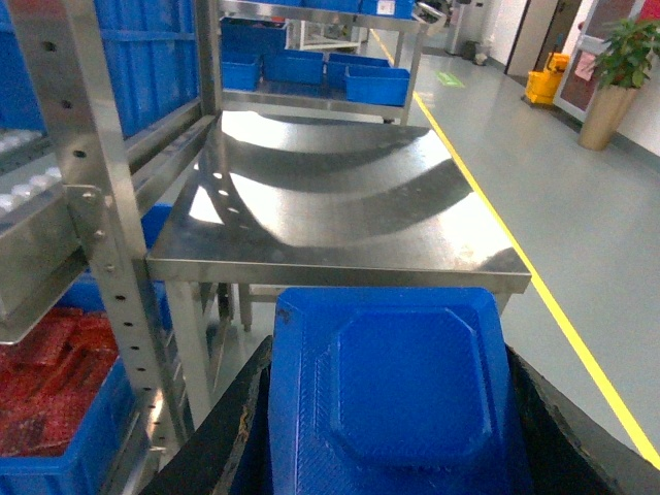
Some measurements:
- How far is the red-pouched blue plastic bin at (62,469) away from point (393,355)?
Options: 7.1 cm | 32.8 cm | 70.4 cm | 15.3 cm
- 70.4 cm
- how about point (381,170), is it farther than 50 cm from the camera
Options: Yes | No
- Yes
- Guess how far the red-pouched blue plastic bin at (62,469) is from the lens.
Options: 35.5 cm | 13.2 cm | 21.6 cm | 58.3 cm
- 58.3 cm
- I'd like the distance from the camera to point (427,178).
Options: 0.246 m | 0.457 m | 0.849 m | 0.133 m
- 0.849 m
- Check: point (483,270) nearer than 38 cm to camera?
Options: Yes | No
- No
